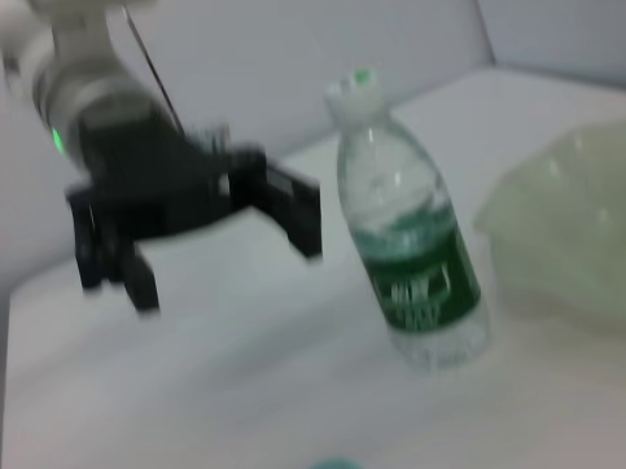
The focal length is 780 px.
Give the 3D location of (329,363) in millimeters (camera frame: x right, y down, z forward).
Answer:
(11, 83, 506)

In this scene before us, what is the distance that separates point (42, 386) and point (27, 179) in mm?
282

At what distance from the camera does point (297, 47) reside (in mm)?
866

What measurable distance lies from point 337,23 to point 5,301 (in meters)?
0.47

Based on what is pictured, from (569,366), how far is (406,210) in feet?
0.40

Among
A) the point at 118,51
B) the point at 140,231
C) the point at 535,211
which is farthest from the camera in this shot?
the point at 118,51

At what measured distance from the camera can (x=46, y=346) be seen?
677 millimetres

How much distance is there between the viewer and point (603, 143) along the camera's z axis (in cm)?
53.0

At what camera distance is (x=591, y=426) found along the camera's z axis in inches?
15.11

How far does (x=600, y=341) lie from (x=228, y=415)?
22.5 centimetres

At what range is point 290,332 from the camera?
55.7 cm

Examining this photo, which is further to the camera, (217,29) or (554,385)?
(217,29)

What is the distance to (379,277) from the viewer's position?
1.448ft

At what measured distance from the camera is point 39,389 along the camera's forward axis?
0.62 meters

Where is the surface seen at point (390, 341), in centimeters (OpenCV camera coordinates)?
(5.0, 6.8, 50.4)

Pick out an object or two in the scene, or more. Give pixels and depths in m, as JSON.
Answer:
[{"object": "plate", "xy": [599, 244], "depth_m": 0.507}, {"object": "bottle", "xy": [411, 244], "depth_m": 0.422}]

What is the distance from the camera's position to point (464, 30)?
0.91 meters

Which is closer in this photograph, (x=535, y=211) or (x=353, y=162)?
(x=353, y=162)
